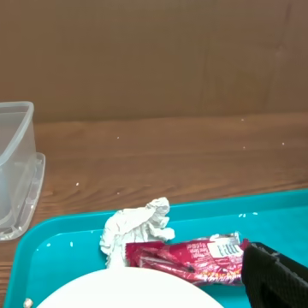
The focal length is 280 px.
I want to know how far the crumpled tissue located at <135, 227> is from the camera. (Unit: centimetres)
28.7
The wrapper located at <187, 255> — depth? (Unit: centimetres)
28.4
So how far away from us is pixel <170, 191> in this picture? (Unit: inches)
15.8
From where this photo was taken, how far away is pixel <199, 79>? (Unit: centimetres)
60.0
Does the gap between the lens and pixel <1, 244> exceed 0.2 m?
yes
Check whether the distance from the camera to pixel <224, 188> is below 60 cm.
yes
